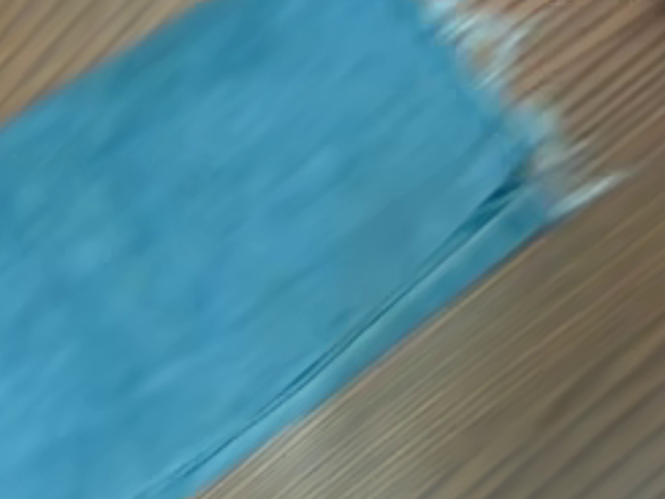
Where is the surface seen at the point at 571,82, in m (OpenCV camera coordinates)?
(0.087, -0.062, 0.355)

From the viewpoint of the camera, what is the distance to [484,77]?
1.170 feet

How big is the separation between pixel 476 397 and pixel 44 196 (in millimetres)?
197

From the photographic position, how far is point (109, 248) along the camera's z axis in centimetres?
36.5

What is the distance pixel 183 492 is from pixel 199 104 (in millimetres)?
163

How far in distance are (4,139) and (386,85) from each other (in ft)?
0.534

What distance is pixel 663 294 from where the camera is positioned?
352mm

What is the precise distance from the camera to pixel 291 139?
357 millimetres

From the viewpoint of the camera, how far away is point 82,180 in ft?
1.201

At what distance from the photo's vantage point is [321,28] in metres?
0.359

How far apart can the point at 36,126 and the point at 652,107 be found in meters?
0.243

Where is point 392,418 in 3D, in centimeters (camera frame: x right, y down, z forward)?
(2.3, 6.8, 35.9)

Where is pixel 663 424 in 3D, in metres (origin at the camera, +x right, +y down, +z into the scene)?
(0.123, 0.067, 0.352)

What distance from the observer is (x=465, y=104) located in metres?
0.353

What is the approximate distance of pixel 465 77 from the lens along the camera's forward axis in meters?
0.355

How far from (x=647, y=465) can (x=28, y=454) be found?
25.2cm

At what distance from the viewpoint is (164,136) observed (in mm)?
363

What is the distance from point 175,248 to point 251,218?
3.4 cm
